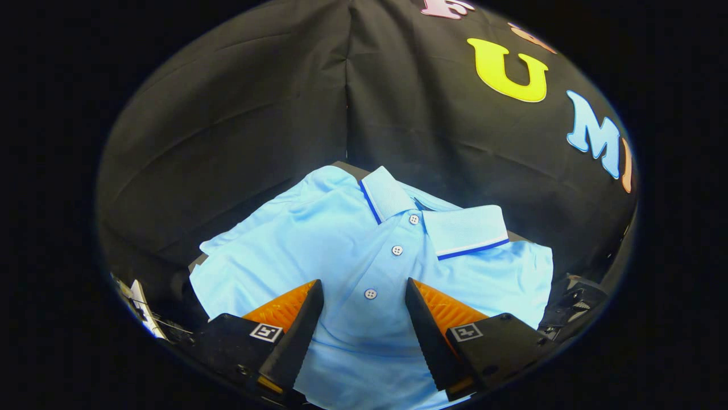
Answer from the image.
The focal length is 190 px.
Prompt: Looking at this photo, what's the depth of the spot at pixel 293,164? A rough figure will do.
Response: About 636 millimeters.

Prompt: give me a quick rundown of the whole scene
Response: A light blue polo shirt with dark blue and white collar trim lies in front of a black cloth backdrop. Two black gripper jaws with orange inner parts reach in over it from the bottom. Colorful letters, including a yellow U and a blue M, are on the dark cloth at the upper right.

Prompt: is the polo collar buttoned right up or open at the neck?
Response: Open at the neck

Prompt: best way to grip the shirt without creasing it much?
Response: Pinch lightly at the fabric edges

